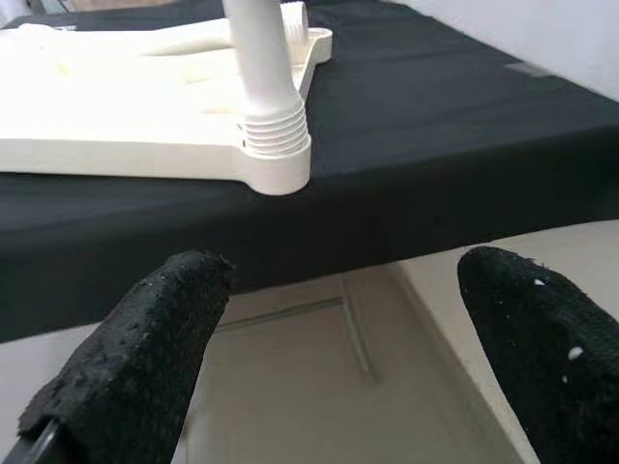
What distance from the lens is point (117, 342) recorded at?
0.061 metres

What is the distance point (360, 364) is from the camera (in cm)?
88.4

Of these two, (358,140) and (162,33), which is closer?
(358,140)

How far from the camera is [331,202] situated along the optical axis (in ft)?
1.067

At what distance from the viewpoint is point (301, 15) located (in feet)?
1.562

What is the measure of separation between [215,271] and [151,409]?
37mm

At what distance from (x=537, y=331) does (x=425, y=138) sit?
32.3 cm

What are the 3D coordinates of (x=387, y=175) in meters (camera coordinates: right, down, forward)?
(0.063, -0.047, 0.333)

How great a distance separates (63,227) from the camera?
30.5 cm

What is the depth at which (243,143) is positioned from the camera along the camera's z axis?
30.2 centimetres

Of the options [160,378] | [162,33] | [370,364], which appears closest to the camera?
[160,378]

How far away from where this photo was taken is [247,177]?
0.313 meters

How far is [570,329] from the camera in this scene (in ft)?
0.210

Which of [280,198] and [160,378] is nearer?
[160,378]

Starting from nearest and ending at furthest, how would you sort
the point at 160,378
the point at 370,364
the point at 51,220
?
the point at 160,378 → the point at 51,220 → the point at 370,364

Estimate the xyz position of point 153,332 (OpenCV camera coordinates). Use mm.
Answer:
(-26, 17, 65)

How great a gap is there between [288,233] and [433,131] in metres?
0.174

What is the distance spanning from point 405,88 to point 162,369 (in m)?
0.459

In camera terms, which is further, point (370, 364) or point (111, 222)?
point (370, 364)

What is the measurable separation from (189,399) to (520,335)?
0.066 metres

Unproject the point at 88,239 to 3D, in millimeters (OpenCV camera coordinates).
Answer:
(-176, 7, 307)

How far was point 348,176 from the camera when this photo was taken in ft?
1.068

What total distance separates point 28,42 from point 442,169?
53.0cm
